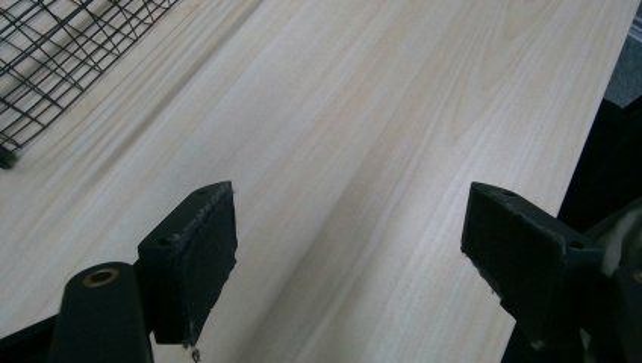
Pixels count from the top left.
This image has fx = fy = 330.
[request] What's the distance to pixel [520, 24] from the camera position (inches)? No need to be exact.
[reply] Maybe 8in.
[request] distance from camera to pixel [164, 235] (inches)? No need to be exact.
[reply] Looks like 3in.
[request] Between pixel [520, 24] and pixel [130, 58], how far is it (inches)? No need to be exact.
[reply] About 9in, straight-line.
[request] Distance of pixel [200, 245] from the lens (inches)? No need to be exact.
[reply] About 3in from the camera.
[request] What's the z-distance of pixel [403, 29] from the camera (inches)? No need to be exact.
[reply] The depth is 8in.
